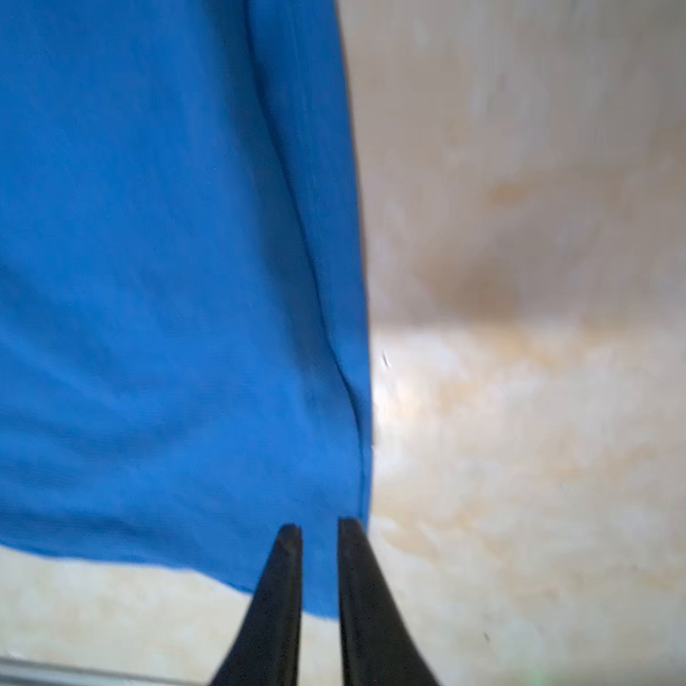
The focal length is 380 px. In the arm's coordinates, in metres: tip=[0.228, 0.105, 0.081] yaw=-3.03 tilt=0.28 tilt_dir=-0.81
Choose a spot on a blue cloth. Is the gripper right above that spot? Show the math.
Blue cloth: at (66, 341)
Going straight down, the gripper lands at: (341, 424)
Error right in the image ≈ -0.114 m
Error up in the image ≈ 0.031 m
Image right, in the arm's axes = (cos(yaw), sin(yaw)) = (cos(-3.03), sin(-3.03)) = (-0.994, -0.111)
Image up, in the arm's axes = (-sin(yaw), cos(yaw)) = (0.111, -0.994)
Move = error right * image right + error up * image up = -0.114 * (-0.994, -0.111) + 0.031 * (0.111, -0.994) = (0.117, -0.018) m
Target = tip + move = (0.228, 0.105) + (0.117, -0.018) = (0.345, 0.087) m
Distance to move = sqrt(0.117^2 + (-0.018)^2) = 0.118 m
Lined up (within 0.02 m)? 0.118 >= 0.02, so no
